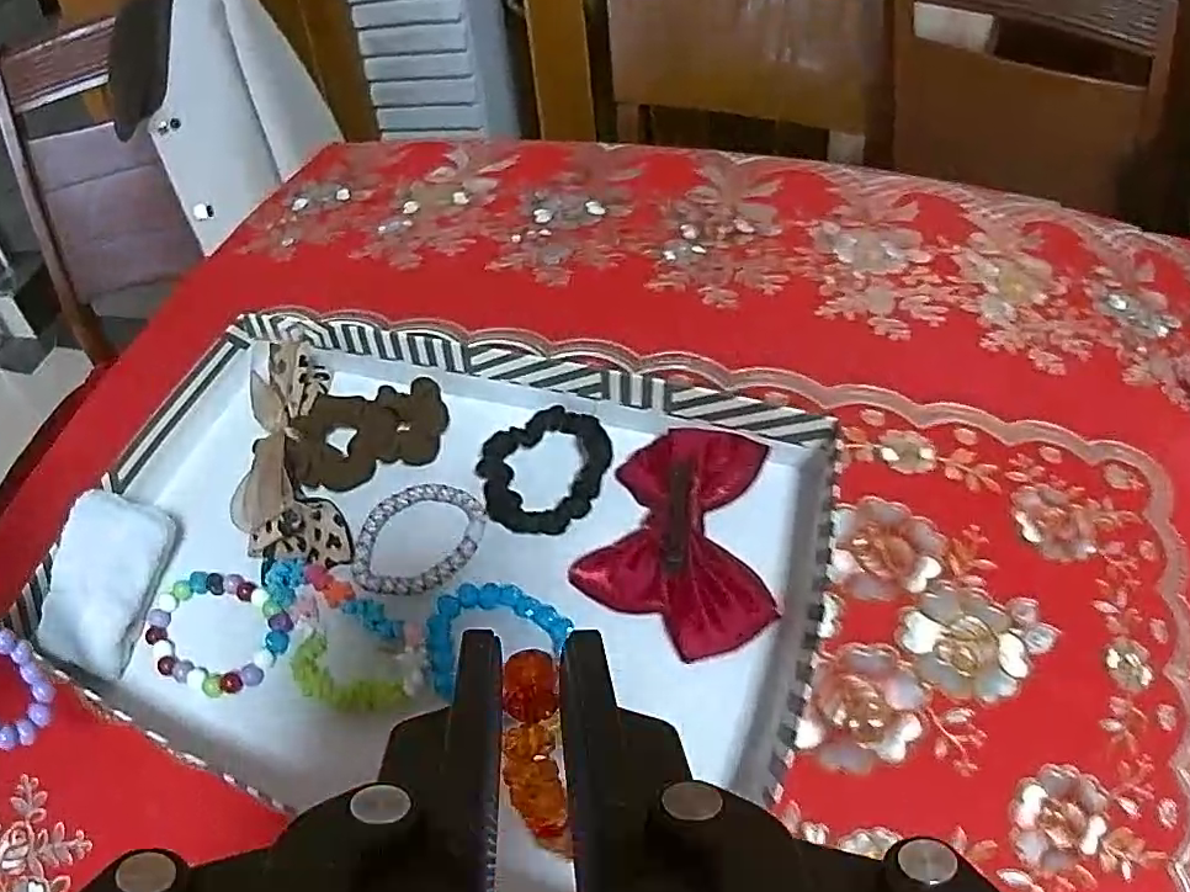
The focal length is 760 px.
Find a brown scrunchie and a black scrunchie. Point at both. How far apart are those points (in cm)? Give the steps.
Brown scrunchie: pixel (399, 429), depth ~ 36.4 cm
Black scrunchie: pixel (584, 429), depth ~ 35.3 cm
Offset across the image ~ 8.8 cm
Depth offset = 36.4 - 35.3 = 1.1 cm
Distance = sqrt(offset across the image**2 + depth offset**2) = sqrt(8.8**2 + 1.1**2) = 8.9 cm
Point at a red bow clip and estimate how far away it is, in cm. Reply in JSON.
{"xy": [667, 568], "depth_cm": 29.8}
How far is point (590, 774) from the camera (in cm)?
8.6
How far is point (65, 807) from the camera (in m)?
0.27
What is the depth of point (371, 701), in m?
0.29
